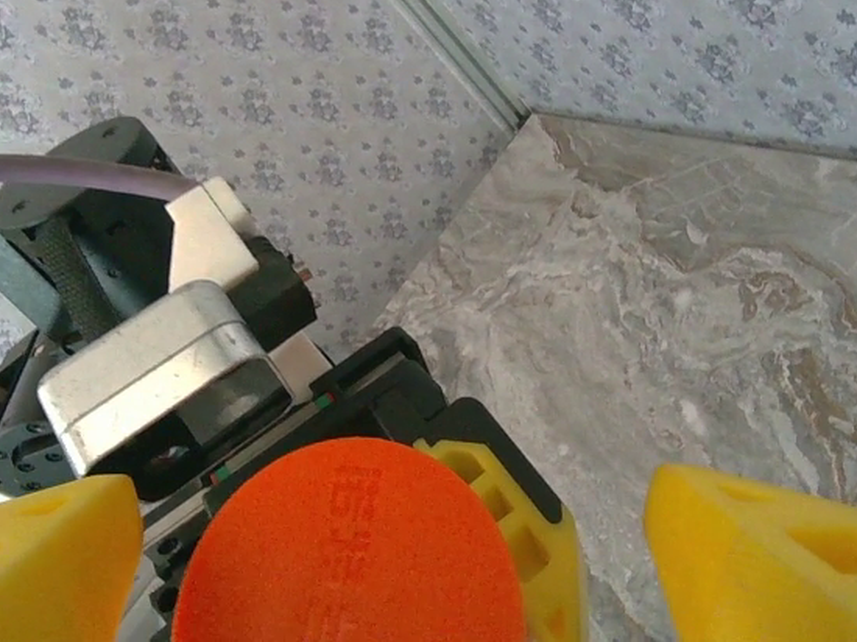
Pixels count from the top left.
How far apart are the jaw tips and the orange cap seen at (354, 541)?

0.8 centimeters

